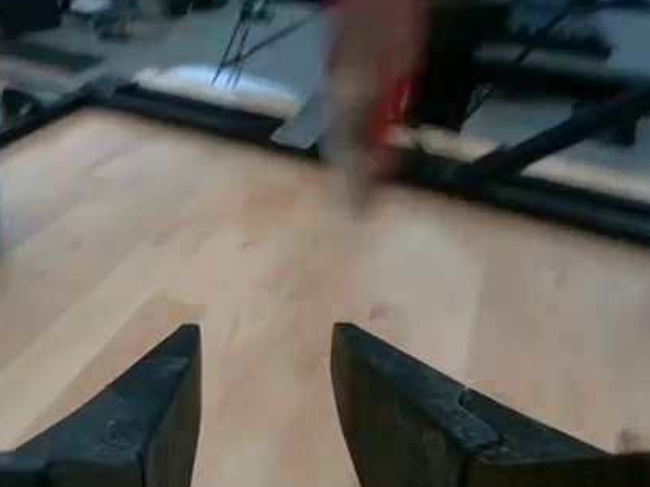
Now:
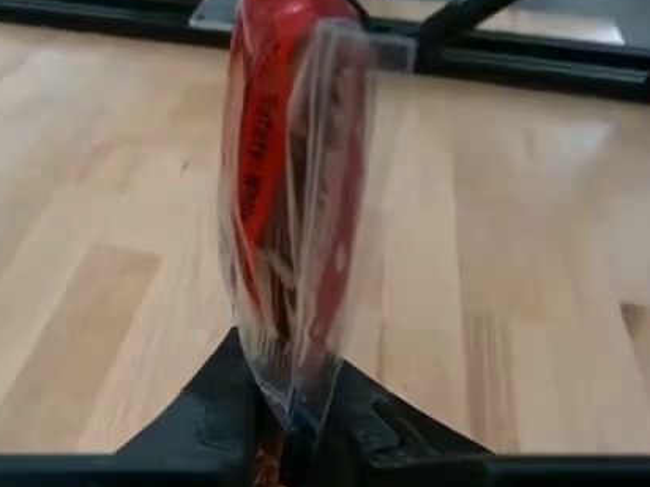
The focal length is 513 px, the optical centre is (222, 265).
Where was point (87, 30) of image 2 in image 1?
[191, 130]
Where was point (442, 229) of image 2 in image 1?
[461, 333]
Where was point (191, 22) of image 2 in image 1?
[272, 137]
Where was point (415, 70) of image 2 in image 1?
[467, 197]
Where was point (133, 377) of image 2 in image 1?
hidden
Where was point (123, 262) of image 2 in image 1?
[178, 311]
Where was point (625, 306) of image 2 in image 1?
[624, 433]
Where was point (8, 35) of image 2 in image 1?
[128, 125]
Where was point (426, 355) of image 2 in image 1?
hidden
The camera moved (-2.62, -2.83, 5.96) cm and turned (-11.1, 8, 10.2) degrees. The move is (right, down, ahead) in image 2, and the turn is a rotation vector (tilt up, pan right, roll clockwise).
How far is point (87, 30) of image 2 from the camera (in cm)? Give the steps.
In image 1: (191, 130)
Lens distortion: small
Corrected for the turn = (191, 130) rotated by (11.1, -8, -10.2) degrees = (78, 28)
Disparity in x = 78 - 87 = -9 px, too small to triangulate
Depth by eye ~ 54.6 cm
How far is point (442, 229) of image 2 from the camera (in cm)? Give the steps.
In image 1: (461, 333)
Lens distortion: small
Corrected for the turn = (461, 333) rotated by (11.1, -8, -10.2) degrees = (378, 198)
Disparity in x = 378 - 442 = -64 px
Pixels from centre = 378 - 222 = 156 px
Depth = (focal length * move right - pixels from centre * move ahead) / disparity = (513 * (-2.62) - 156 * 5.96) / (-64) = (-1344.06 - 929.76) / (-64) = -2273.82 / (-64) = 35.5 cm
